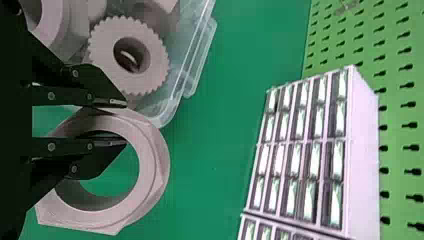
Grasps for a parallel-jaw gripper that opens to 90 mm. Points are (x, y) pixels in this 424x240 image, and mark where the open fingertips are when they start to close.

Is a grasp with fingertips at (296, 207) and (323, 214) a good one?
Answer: Yes

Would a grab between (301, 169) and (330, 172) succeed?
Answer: No

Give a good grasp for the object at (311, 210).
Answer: [[299, 194], [321, 197]]

